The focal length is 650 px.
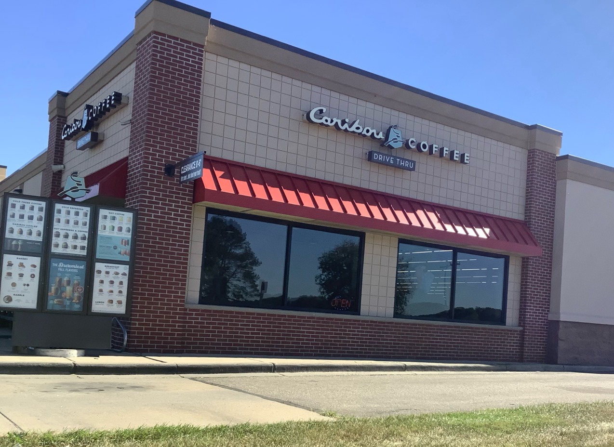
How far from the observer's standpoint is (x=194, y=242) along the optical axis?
13.5m

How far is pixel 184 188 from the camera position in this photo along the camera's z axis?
43.5ft

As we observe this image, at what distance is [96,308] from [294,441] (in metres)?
6.31

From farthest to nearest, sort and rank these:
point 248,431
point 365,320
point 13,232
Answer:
point 365,320 → point 13,232 → point 248,431

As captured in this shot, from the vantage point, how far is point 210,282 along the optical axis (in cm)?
1374

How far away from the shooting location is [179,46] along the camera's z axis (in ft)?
43.7

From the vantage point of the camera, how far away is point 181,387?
387 inches

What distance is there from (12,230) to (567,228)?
50.3 ft

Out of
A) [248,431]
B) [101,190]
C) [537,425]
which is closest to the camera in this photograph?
[248,431]

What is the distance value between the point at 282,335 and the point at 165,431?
26.3 feet

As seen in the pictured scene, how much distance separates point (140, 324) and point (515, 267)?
36.5ft

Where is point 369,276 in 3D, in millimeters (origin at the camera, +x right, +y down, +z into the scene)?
(1523, 1278, 15852)

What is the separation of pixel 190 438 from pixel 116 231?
20.6 ft

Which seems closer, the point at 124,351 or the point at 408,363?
the point at 124,351

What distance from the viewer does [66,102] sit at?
18609mm

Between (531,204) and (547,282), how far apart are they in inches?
91.3

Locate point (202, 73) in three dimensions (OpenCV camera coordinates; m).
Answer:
(-2.18, -3.11, 13.59)

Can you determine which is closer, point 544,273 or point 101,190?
point 101,190

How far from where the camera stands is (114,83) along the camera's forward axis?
50.2 feet

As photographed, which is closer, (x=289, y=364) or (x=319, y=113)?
(x=289, y=364)

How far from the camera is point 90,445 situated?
5.87m

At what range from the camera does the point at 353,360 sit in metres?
14.9

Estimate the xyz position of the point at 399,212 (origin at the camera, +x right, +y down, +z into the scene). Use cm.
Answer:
(225, -26, 1598)
